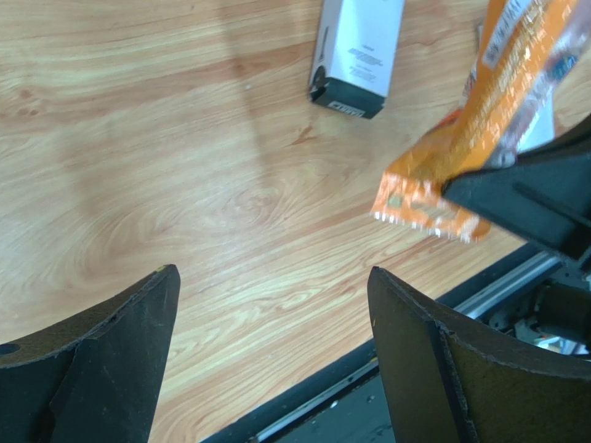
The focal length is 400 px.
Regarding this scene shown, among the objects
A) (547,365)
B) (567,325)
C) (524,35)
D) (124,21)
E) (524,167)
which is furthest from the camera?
(567,325)

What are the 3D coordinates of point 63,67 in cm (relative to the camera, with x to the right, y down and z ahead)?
(-14.5, -9.6, 24.0)

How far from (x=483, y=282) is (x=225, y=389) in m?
0.317

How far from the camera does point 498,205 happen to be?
218 mm

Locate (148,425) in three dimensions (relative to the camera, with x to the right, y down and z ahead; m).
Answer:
(-0.042, 0.058, 0.111)

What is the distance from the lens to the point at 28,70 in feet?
0.761

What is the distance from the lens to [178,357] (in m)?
0.297

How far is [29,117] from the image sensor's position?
23.5cm

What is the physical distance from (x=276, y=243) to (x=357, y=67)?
5.89 inches

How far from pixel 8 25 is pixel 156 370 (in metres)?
0.231

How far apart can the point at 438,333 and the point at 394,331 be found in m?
0.030

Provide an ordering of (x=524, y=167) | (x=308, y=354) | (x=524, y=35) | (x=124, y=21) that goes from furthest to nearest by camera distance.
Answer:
(x=308, y=354) > (x=124, y=21) > (x=524, y=167) > (x=524, y=35)

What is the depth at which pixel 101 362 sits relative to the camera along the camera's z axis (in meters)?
0.080

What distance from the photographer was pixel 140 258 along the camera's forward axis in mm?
275

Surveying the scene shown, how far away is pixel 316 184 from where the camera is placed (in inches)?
13.36

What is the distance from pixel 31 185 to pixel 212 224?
0.120m

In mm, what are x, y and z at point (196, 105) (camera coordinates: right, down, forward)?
(-71, -83, 283)

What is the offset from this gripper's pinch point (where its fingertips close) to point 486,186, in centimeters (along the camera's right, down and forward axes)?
(10.8, -3.9, 6.5)

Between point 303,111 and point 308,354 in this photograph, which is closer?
point 303,111

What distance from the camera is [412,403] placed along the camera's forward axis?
0.102m

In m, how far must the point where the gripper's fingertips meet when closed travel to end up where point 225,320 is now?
0.180

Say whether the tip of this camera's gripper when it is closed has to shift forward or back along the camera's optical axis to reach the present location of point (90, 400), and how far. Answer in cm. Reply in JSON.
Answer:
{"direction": "back", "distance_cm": 7.4}

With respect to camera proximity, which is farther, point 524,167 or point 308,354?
point 308,354

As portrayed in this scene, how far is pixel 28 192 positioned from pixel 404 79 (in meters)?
0.318

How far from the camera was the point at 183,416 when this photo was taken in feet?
0.996

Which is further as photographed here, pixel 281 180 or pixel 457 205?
pixel 281 180

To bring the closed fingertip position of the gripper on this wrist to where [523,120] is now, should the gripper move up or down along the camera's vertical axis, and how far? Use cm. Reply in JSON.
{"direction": "up", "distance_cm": 6.8}
